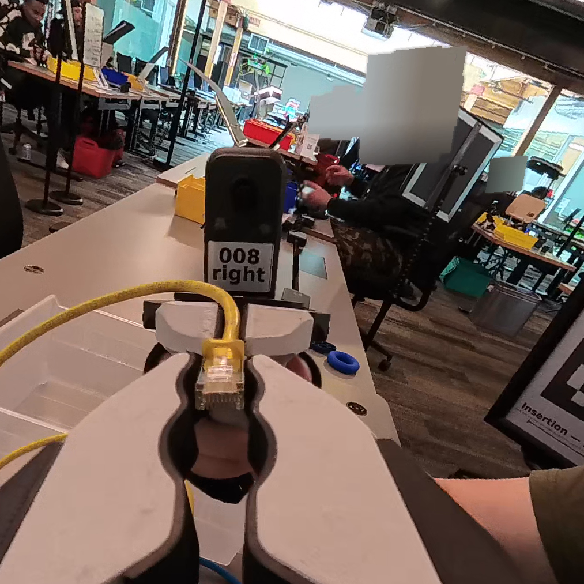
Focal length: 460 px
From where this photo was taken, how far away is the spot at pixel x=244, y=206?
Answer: 278 mm.
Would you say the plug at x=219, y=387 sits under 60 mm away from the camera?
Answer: Nope.
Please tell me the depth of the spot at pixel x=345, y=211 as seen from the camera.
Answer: It's 2204 mm away.
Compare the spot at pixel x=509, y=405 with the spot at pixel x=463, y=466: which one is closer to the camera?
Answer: The spot at pixel x=509, y=405 sits closer.
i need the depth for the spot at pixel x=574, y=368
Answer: 774 mm from the camera.
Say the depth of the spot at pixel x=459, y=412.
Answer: Depth: 2632 mm.
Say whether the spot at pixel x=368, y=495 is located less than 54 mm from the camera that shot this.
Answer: Nope.
